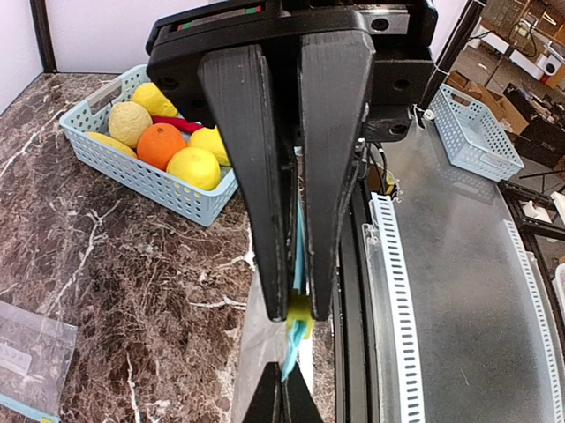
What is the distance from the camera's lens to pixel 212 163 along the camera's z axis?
388 millimetres

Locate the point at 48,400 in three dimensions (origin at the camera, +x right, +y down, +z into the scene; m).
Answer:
(-0.255, 0.211, 0.227)

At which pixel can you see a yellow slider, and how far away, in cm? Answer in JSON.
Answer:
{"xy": [301, 310], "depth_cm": 8.7}

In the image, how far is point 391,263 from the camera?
0.43 m

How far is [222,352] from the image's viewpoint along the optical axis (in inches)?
12.45

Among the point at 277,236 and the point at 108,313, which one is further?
the point at 108,313

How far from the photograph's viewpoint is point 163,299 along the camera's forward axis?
33.7 centimetres

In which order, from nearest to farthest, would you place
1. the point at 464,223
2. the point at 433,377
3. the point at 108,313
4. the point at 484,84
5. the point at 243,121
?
the point at 243,121, the point at 108,313, the point at 433,377, the point at 464,223, the point at 484,84

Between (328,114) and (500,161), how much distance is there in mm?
742

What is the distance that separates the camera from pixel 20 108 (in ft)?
1.55

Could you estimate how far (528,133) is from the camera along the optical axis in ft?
7.86

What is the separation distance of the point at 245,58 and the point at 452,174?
67.8 cm

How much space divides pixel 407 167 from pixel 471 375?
41.4 cm

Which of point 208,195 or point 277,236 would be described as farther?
point 208,195

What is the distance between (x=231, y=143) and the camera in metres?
0.08

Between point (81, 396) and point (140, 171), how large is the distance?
286 millimetres

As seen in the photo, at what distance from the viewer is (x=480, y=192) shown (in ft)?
1.97

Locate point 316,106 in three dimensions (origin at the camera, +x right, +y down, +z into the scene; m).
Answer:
(0.010, -0.027, 0.073)
